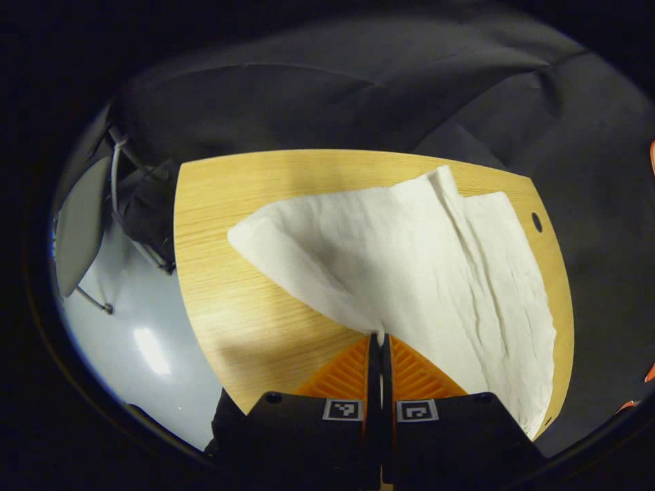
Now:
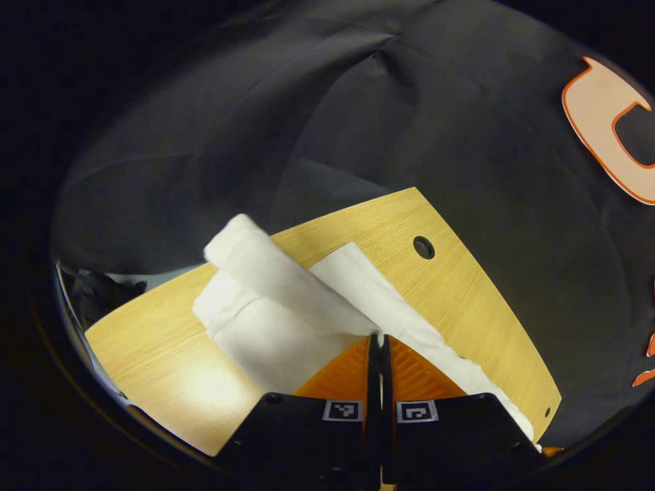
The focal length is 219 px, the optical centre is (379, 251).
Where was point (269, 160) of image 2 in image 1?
[425, 115]
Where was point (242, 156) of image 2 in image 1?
[407, 102]
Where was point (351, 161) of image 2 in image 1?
[493, 140]
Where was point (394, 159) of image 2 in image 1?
[528, 151]
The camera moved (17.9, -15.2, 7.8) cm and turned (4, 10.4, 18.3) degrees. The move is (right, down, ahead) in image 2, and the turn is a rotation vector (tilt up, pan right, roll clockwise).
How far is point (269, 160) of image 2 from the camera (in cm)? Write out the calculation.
In image 1: (425, 115)
Lens distortion: too large to triangulate
Depth ≈ 47.0 cm
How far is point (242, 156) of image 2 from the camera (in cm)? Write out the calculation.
In image 1: (407, 102)
Lens distortion: too large to triangulate
Depth ≈ 41.0 cm
